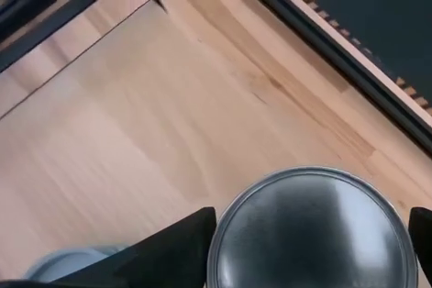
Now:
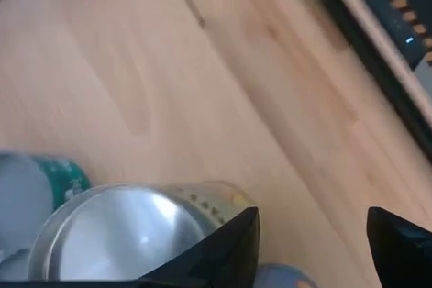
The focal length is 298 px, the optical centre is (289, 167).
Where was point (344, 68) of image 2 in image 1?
[350, 105]
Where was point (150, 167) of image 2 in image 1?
hidden
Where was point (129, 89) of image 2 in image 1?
[179, 159]
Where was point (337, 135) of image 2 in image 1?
[359, 167]
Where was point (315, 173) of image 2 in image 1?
hidden
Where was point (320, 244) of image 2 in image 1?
hidden
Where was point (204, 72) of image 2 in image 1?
[254, 130]
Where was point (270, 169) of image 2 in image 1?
hidden
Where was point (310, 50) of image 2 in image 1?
[315, 95]
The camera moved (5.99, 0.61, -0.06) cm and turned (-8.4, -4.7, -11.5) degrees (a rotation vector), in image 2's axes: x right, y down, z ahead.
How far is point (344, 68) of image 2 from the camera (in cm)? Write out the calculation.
In image 1: (350, 105)
Lens distortion: small
With the camera's turn undone = (350, 105) rotated by (8.4, 4.7, 11.5) degrees = (395, 73)
Parallax in x = 395 - 344 = 51 px
Pixels from centre = 395 - 289 = 106 px
Depth = (focal length * move right - pixels from centre * move ahead) / parallax = (298 * 5.99 - 106 * (-0.06)) / 51 = (1785.02 - (-6.36)) / 51 = 1791.38 / 51 = 35.1 cm
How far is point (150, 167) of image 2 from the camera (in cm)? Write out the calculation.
In image 1: hidden, so can't triangulate
Depth: about 20.7 cm
